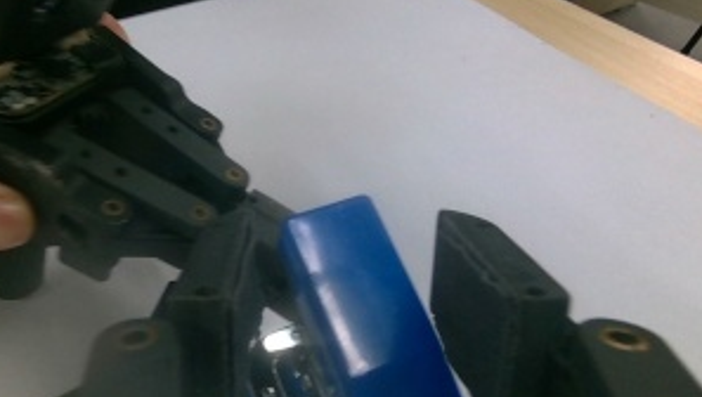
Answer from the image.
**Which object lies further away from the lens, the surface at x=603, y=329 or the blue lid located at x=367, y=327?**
the blue lid located at x=367, y=327

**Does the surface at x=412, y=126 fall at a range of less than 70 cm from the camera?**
yes

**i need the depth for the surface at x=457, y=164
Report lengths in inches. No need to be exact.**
11 in

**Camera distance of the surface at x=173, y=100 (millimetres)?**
168 mm

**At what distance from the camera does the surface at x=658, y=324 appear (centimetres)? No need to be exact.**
20 cm

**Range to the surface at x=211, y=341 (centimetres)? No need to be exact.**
7 cm

